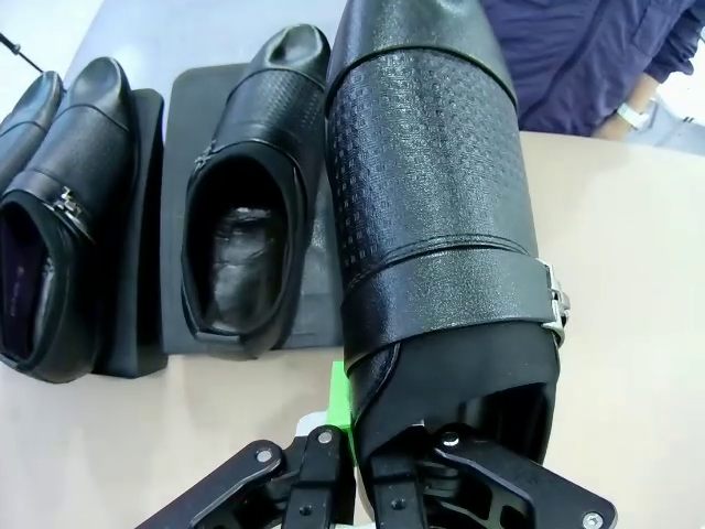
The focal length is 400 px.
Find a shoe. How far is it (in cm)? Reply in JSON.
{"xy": [253, 186], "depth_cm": 24.3}
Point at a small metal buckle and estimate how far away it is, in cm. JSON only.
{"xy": [559, 298], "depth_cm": 10.6}
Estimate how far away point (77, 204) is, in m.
0.221
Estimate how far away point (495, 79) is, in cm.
11.8
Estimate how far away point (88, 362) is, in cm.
24.6
